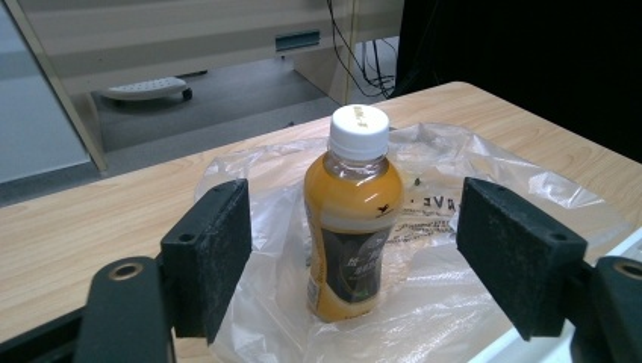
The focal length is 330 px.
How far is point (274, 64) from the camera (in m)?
2.219
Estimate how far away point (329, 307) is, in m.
0.237
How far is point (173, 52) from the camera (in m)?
1.239
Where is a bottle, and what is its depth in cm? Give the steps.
Position in the image: (353, 186)
Edges: (307, 214), (398, 210)
Size in the image = sqrt((398 - 307)^2 + (214 - 210)^2) = 91 px
Actual size ≈ 5.1 cm
Distance = focal length * actual size / size in the image = 330 * 5.1 / 91 = 18.5 cm
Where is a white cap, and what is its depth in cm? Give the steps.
Position in the image: (359, 124)
Edges: (330, 132), (388, 132)
Size in the image = 388 - 330 = 58 px
Actual size ≈ 2.8 cm
Distance = focal length * actual size / size in the image = 330 * 2.8 / 58 = 15.9 cm
